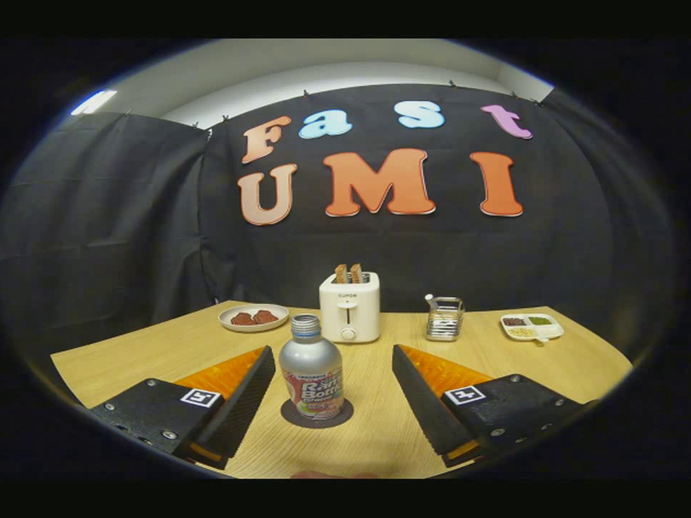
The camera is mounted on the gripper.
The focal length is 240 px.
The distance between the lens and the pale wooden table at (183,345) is forty-four centimetres.
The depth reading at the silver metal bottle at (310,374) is twenty-one centimetres.
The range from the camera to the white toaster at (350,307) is forty-nine centimetres.
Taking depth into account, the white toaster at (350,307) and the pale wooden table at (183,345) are forty-three centimetres apart.
